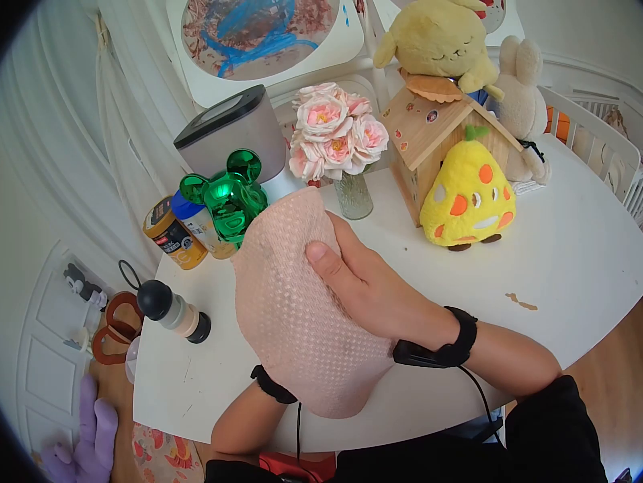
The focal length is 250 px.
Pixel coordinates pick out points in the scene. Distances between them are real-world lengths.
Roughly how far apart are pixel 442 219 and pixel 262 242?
0.295 meters

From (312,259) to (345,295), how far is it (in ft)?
0.133

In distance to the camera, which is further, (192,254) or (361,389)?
(192,254)

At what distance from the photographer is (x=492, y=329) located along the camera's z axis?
0.641 feet

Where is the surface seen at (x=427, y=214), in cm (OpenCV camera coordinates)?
(17.7, -4.6, 39.0)

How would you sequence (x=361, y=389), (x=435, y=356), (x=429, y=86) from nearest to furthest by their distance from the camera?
(x=435, y=356)
(x=361, y=389)
(x=429, y=86)

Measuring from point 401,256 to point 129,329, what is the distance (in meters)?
2.272

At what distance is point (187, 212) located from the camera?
0.492 meters

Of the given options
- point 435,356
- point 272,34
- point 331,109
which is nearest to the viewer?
point 435,356

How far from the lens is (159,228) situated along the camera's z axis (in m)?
0.511

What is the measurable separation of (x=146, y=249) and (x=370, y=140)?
1163 millimetres

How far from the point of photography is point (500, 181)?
32.1 cm

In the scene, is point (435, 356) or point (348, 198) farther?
point (348, 198)

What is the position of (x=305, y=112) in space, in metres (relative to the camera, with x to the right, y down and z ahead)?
(-0.029, -0.206, 0.360)

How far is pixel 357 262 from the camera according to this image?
0.215m

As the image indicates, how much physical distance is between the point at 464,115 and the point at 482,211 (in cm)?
15.7

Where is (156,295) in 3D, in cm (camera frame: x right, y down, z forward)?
(-30.9, 10.0, 38.0)

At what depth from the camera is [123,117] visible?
2.213 feet

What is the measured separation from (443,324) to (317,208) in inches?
6.07

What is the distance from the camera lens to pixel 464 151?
31.3 cm

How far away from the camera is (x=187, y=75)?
1.508ft

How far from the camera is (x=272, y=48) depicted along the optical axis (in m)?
0.450

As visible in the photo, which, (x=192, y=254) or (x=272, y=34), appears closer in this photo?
(x=272, y=34)
